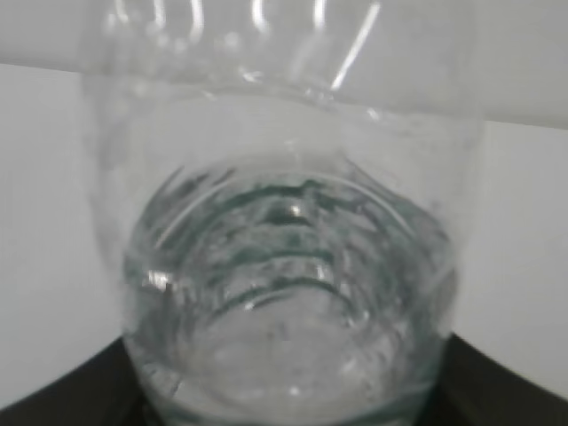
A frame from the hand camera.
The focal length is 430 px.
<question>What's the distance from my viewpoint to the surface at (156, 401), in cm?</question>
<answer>The camera is separated from the surface at (156, 401) by 7.7 centimetres.</answer>
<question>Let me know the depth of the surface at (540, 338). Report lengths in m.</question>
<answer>The camera sees the surface at (540, 338) at a depth of 0.214 metres.</answer>
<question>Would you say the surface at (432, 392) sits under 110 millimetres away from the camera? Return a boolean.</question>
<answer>true</answer>
